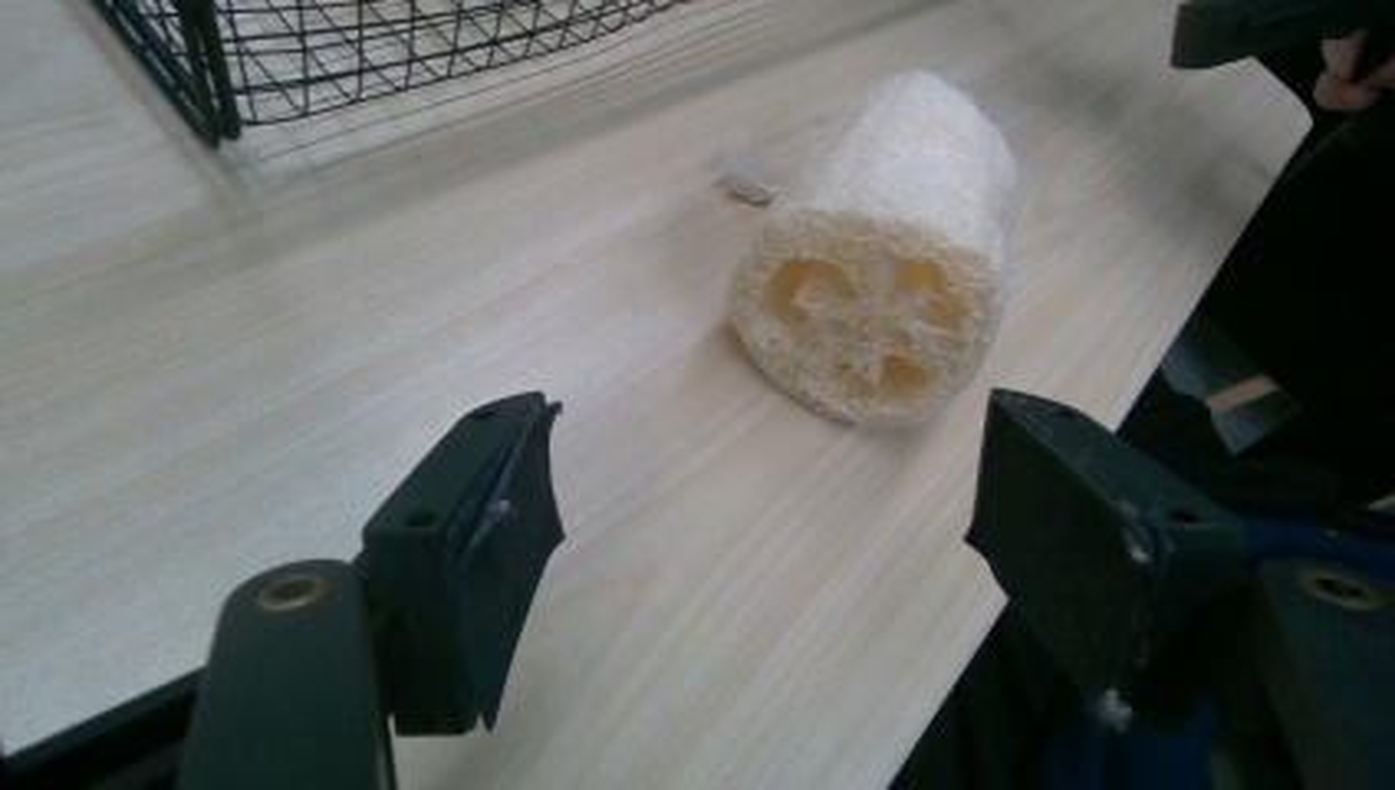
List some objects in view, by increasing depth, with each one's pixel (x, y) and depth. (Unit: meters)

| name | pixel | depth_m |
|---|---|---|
| black wire basket | [225, 67] | 0.151 |
| beige loofah sponge | [870, 288] | 0.161 |

